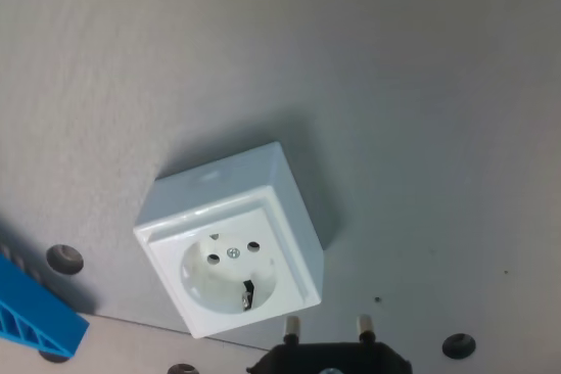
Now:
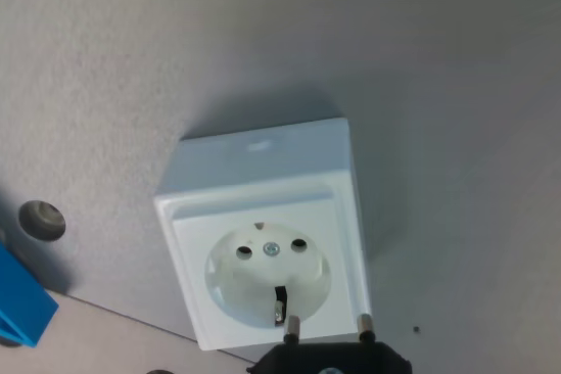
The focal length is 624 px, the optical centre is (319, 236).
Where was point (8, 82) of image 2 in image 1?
[20, 159]
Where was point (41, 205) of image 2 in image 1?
[63, 248]
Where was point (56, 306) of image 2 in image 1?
[87, 324]
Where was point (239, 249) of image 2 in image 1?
[209, 257]
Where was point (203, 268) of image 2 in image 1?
[179, 275]
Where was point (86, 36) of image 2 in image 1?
[70, 115]
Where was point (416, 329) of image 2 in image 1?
[377, 299]
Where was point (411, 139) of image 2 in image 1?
[332, 149]
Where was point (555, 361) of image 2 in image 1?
[499, 309]
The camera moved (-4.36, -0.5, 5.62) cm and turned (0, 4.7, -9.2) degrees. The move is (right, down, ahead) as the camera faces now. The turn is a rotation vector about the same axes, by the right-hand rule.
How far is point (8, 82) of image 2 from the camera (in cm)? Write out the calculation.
Match in image 1: (20, 159)
Lens distortion: small
Without the rotation = (20, 159) rotated by (0, -4.7, 9.2) degrees = (-28, 103)
Disparity in x = -28 - 8 = -36 px
Pixels from centre = -28 - 319 = -347 px
Depth = (focal length · move right - pixels from centre · move ahead) / disparity = (624 · (-4.36) - (-347) · 5.62) / (-36) = (-2720.64 - (-1950.14)) / (-36) = -770.5 / (-36) = 21.4 cm
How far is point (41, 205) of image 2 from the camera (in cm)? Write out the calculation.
Match in image 1: (63, 248)
Lens distortion: small
Without the rotation = (63, 248) rotated by (0, -4.7, 9.2) degrees = (3, 202)
Disparity in x = 3 - 41 = -38 px
Pixels from centre = 3 - 319 = -316 px
Depth = (focal length · move right - pixels from centre · move ahead) / disparity = (624 · (-4.36) - (-316) · 5.62) / (-38) = (-2720.64 - (-1775.92)) / (-38) = -944.72 / (-38) = 24.9 cm
